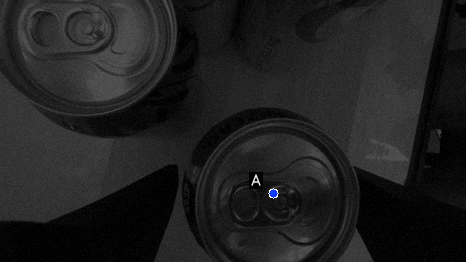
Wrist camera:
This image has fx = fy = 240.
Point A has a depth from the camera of 0.077 meters.
